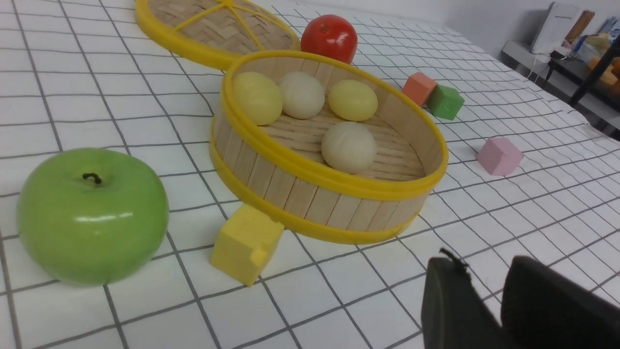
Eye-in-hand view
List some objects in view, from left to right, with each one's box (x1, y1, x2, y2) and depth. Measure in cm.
green apple: [17, 148, 169, 285]; 22.3 cm
round bamboo steamer basket: [135, 0, 300, 70]; 53.5 cm
round bamboo steamer basket: [210, 51, 448, 244]; 32.7 cm
yellow cube: [210, 205, 284, 286]; 28.2 cm
pale yellow egg: [232, 72, 283, 126]; 38.5 cm
white egg: [278, 71, 325, 119]; 42.1 cm
red tomato: [300, 15, 357, 64]; 56.7 cm
white egg: [321, 122, 377, 174]; 38.1 cm
pale yellow egg: [328, 79, 378, 121]; 45.4 cm
pink cube: [402, 72, 438, 106]; 62.0 cm
green cube: [426, 85, 465, 120]; 60.9 cm
pink cube: [477, 138, 524, 176]; 53.3 cm

